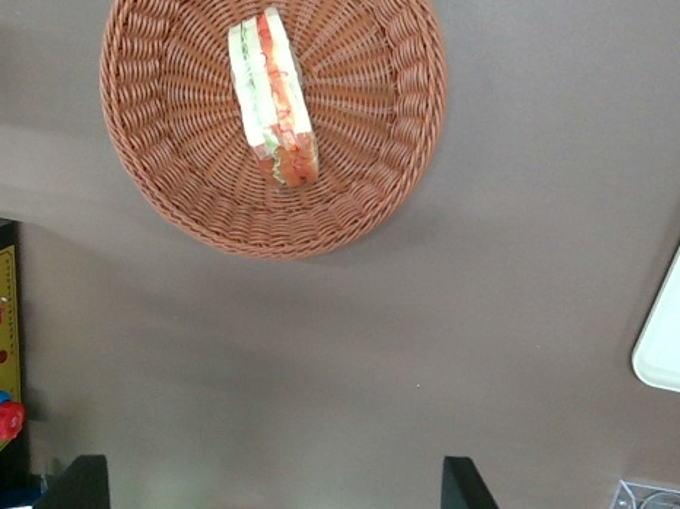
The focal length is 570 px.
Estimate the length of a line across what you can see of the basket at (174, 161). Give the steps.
True span ≈ 29.0 cm
Edge pixels: (101, 91), (445, 91)
Span in pixels = 445 − 101 = 344 px
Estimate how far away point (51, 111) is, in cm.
54.2
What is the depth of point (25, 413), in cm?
66.1
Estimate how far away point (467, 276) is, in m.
0.569
